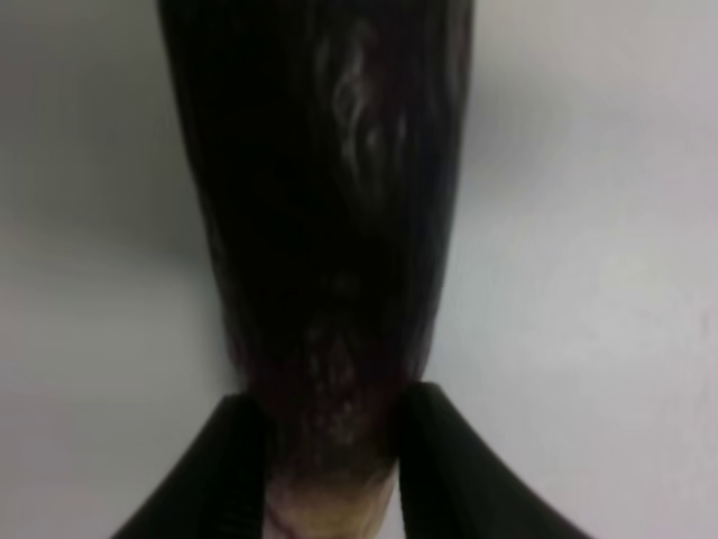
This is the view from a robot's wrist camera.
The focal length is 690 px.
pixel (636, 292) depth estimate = 168 mm
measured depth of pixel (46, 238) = 162 mm
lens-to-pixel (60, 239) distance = 162 mm
